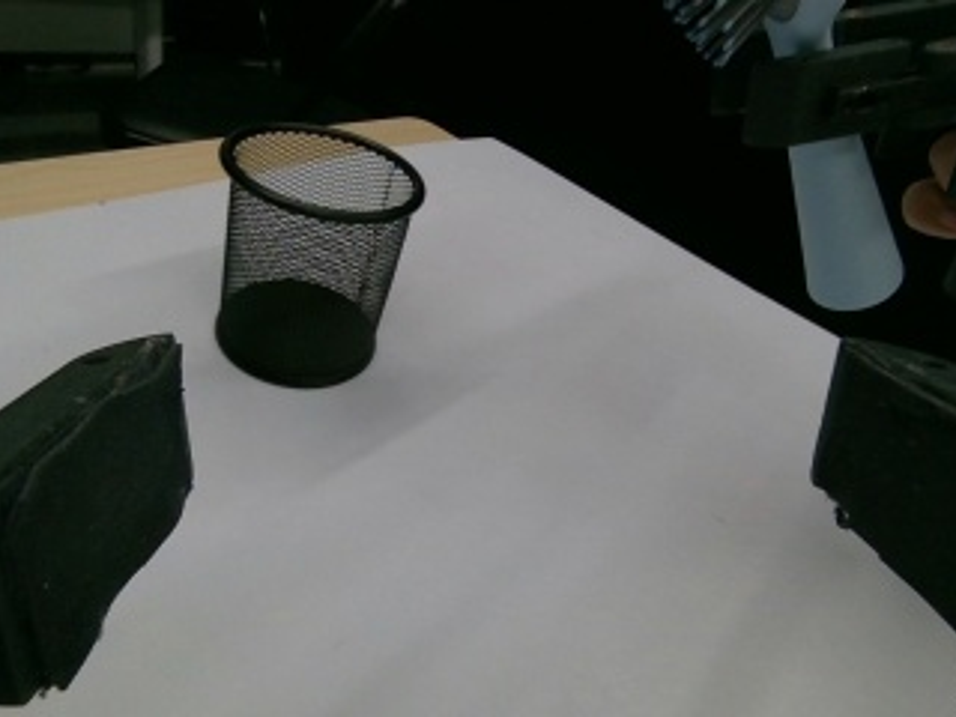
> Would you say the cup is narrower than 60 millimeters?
No.
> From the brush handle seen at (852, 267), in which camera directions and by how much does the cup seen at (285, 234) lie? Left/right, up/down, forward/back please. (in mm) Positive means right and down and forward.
(-203, -20, +48)
